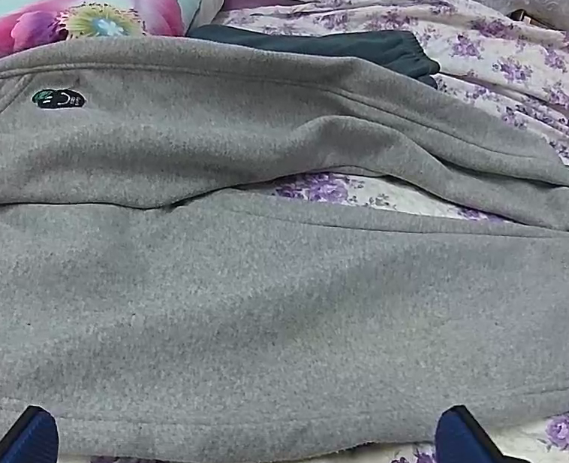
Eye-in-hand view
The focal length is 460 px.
Q: Find the distance between the surface at (146, 11) and the camera.
A: Approx. 16.6in
Q: the depth at the surface at (519, 223)?
A: Approx. 15.1in
Q: depth of the surface at (558, 352)
A: Approx. 9.9in
Q: I want to know how far the surface at (209, 290) is from the camera.
A: Approx. 10.6in
Q: How far from the camera would you say the surface at (278, 235) is?
A: Approx. 12.6in
